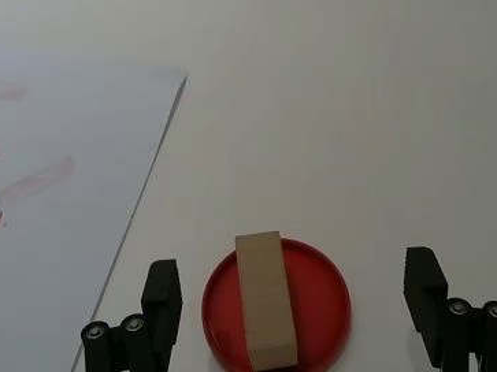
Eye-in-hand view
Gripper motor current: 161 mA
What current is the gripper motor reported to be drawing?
The gripper motor is drawing 161 mA.
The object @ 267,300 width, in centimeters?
1.7cm
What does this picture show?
A tan rectangular block rests on a round red object between two black gripper fingers, above a pale surface with a white sheet to the left.
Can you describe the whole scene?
Two black gripper fingers reach in from the bottom of the view, on either side of a round red object with a tan block lying on it. They are over a plain, pale surface. On the left is a white sheet with a few faint pinkish smears.
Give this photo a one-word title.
Block
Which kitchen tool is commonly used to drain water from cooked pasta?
A colander
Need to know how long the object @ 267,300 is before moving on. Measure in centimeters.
5.0cm
